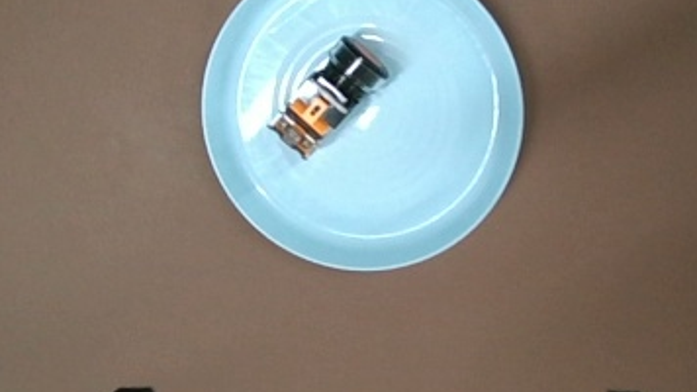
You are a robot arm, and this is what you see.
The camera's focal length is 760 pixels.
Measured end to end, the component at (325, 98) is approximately 2.7 inches.
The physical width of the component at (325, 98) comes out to 1.2 inches.
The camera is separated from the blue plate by 17.7 inches.
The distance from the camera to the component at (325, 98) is 16.2 inches.
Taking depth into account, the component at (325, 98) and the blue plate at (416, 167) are 2.8 inches apart.
